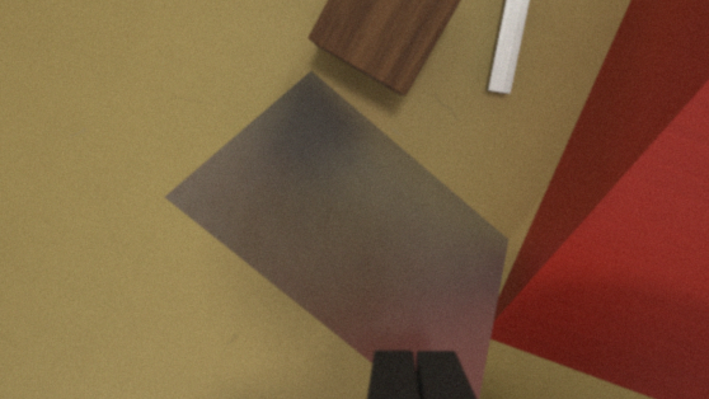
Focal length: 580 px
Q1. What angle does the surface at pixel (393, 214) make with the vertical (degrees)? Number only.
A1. 27

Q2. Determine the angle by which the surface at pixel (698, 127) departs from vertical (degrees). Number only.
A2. 55

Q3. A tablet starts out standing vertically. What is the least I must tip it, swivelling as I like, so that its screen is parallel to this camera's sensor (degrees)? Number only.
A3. 79

